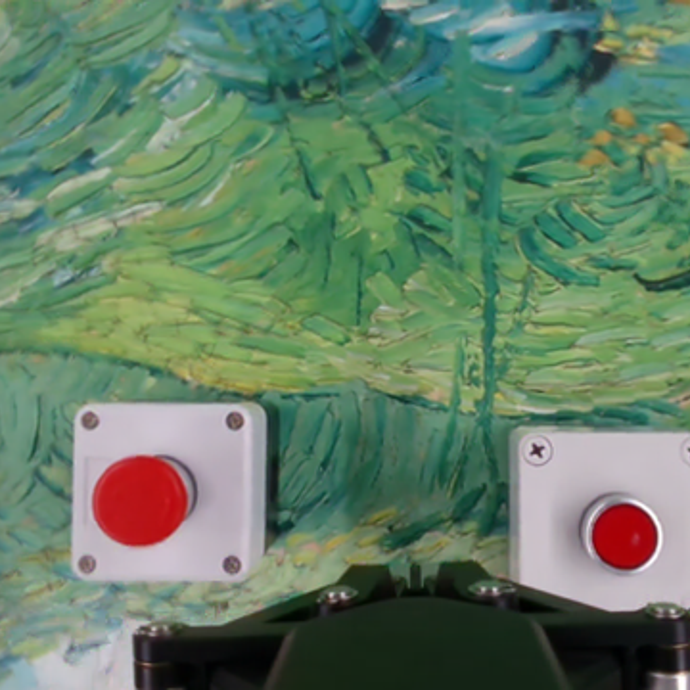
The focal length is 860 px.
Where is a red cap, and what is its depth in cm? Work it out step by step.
Location: (140, 495)
Opposite edges: (92, 501), (190, 501)
Apparent size = 190 − 92 = 98 px
Physical size ≈ 3.5 cm
Depth = focal length × physical size / apparent size = 860 × 3.5 / 98 = 30.7 cm
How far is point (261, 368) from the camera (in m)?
0.418
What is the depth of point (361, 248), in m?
0.419
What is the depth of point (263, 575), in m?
0.415
